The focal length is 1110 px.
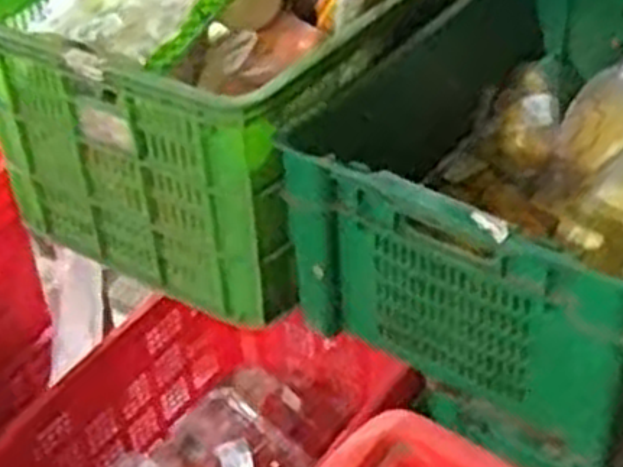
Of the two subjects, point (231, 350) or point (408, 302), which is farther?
point (231, 350)

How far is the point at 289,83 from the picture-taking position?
3.676 ft

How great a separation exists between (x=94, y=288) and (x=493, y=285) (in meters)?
0.695

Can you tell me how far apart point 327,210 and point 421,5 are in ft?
1.021

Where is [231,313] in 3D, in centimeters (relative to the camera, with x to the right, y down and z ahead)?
(-9.1, 8.9, 126.5)

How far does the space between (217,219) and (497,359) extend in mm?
326

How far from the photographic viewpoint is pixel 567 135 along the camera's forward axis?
135.7cm

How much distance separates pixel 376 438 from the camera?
2.209 feet

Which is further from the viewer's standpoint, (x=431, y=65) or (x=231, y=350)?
(x=231, y=350)

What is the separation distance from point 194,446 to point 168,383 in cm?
22.6

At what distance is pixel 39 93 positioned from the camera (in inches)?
48.92

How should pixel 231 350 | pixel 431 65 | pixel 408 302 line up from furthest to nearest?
pixel 231 350, pixel 431 65, pixel 408 302

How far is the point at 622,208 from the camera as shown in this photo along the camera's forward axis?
115.5 centimetres

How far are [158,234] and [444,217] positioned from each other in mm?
377

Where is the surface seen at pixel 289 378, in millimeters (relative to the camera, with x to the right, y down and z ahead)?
(-38, 242, 1893)

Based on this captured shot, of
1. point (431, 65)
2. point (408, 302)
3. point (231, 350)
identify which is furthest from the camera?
point (231, 350)

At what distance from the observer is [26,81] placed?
124.1 centimetres

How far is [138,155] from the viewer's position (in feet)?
4.010

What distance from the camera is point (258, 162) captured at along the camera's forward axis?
1.138 metres

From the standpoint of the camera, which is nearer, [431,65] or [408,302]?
[408,302]

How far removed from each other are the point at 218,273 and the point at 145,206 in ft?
0.368

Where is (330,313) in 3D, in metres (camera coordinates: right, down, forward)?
(0.019, 0.084, 1.205)

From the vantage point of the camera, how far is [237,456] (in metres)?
1.524
